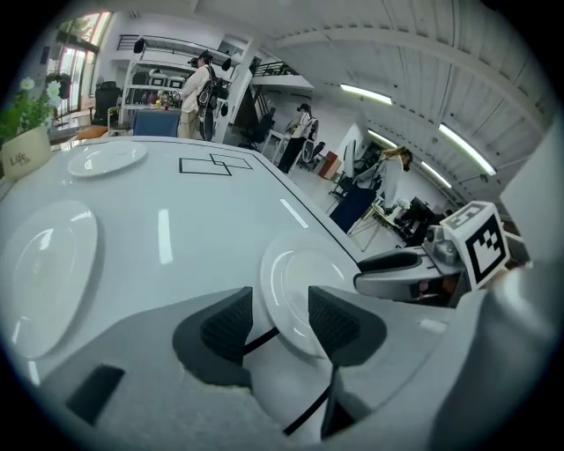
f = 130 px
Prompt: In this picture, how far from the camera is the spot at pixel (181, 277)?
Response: About 9 centimeters.

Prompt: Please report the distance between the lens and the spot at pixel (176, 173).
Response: I'd say 18 centimeters.

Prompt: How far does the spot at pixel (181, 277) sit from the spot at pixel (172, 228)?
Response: Approximately 6 centimeters.

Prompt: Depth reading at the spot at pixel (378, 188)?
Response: Estimated at 126 centimeters.

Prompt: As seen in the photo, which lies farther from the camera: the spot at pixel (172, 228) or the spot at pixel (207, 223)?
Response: The spot at pixel (207, 223), I'd say.

